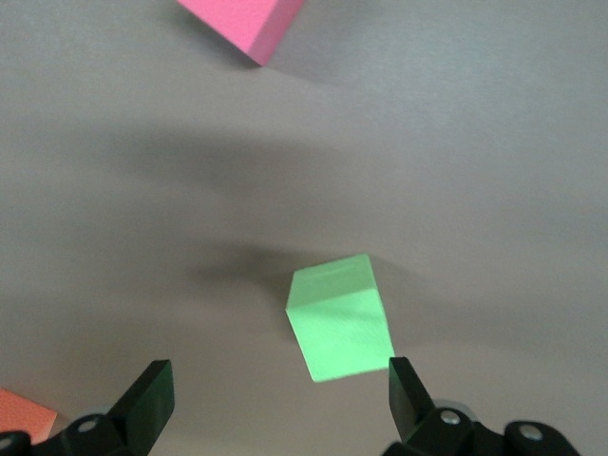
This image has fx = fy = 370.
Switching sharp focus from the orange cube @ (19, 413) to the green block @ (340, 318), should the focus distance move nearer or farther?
Nearer
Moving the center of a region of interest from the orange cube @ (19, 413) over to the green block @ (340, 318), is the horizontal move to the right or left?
Right
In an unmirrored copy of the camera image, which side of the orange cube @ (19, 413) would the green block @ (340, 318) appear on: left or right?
Right
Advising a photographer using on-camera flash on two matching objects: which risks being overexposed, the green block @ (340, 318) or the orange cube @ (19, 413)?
The green block
